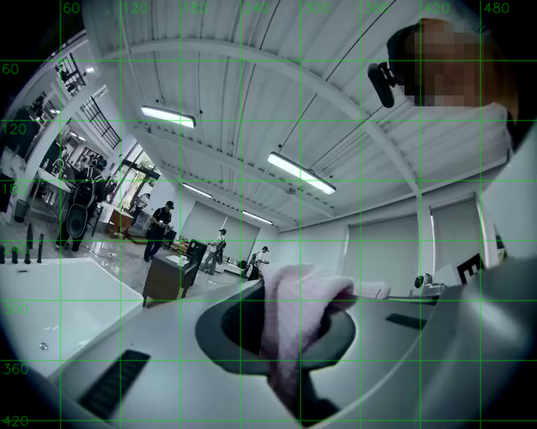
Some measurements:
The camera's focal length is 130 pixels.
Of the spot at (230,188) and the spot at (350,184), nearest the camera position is the spot at (350,184).
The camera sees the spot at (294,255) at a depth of 432 cm.
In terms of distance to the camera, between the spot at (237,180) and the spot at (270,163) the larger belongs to the spot at (237,180).
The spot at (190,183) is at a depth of 378 cm.
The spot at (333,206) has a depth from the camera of 287 cm.
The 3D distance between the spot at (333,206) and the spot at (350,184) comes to 87 cm.
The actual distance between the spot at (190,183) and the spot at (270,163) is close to 304 cm.
